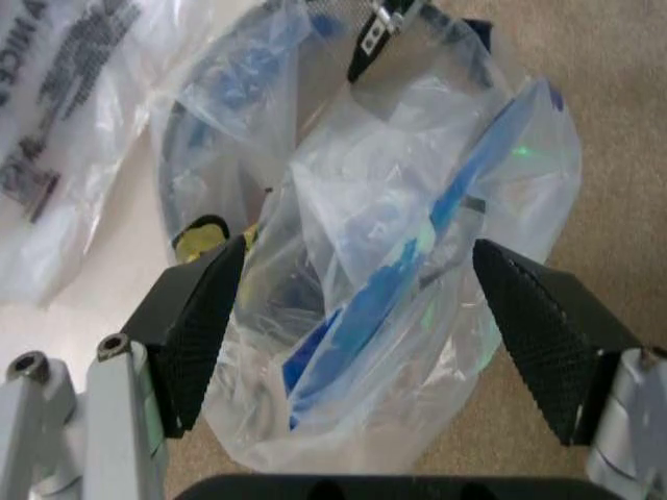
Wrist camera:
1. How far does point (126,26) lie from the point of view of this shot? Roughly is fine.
about 35 centimeters
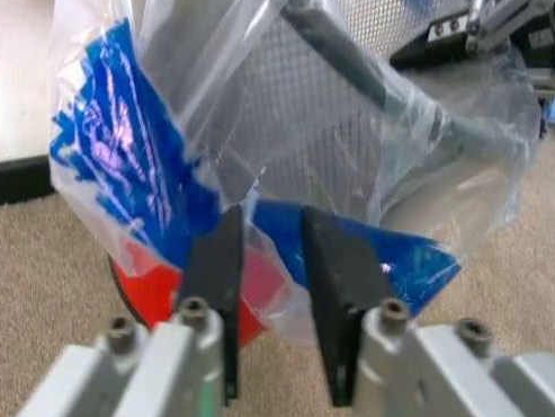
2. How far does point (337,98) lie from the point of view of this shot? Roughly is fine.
about 14 centimeters
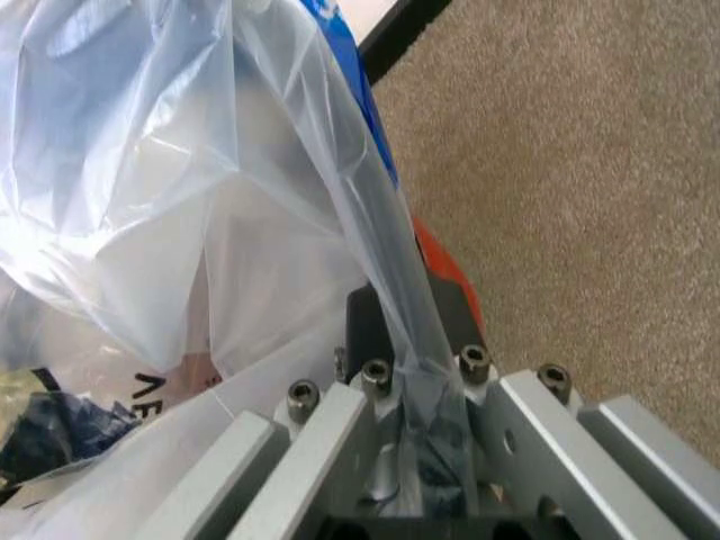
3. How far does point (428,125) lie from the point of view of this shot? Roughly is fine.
about 42 centimeters
